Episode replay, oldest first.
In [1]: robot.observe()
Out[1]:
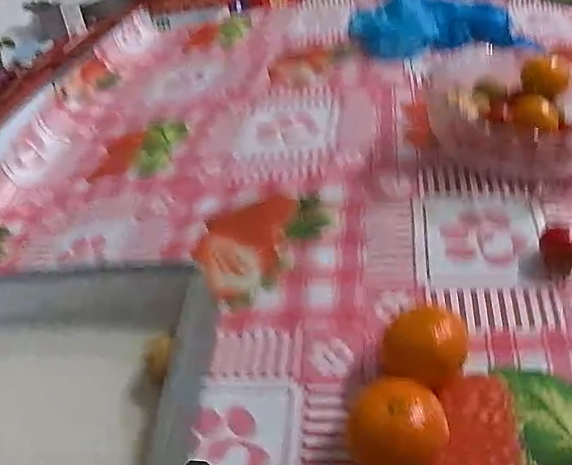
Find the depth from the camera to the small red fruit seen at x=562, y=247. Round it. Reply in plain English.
Roughly 22 centimeters from the viewpoint.
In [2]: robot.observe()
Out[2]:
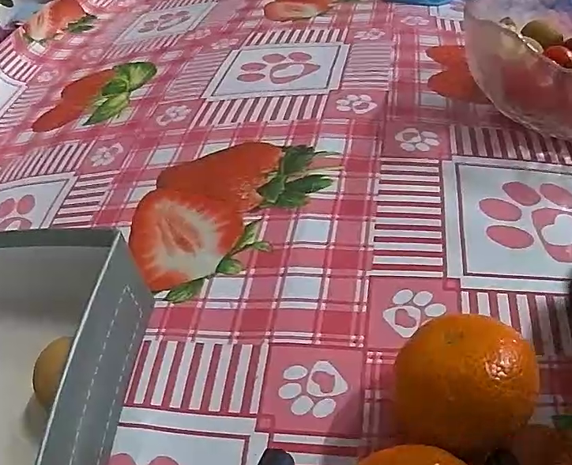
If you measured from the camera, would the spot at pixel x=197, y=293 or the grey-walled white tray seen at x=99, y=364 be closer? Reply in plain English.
Looks like the grey-walled white tray seen at x=99, y=364.
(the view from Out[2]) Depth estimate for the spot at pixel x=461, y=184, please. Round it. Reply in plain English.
Somewhere near 19 centimeters.
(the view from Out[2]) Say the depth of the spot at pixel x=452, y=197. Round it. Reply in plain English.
Looks like 18 centimeters.
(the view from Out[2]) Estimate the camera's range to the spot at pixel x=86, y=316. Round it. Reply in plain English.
The depth is 13 centimeters.
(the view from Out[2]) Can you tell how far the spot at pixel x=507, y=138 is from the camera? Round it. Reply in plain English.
Roughly 21 centimeters from the viewpoint.
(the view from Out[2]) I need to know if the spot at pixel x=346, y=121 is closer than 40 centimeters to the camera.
yep
